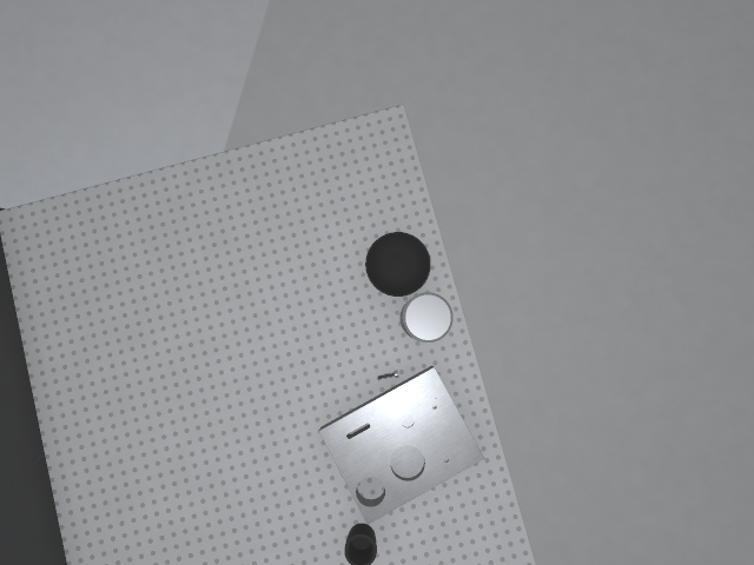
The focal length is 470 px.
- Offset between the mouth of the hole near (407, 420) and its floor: 0.5 centimetres
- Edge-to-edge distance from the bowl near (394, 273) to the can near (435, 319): 0.7 centimetres
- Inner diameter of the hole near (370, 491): 4.6 centimetres
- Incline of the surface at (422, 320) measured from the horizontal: 0°
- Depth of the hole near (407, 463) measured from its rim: 1.6 centimetres
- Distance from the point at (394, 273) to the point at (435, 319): 14.4 centimetres
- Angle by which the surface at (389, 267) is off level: 0°
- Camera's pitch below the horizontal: 85°
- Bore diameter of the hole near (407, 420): 2.1 centimetres
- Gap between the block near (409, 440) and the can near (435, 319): 4.3 centimetres
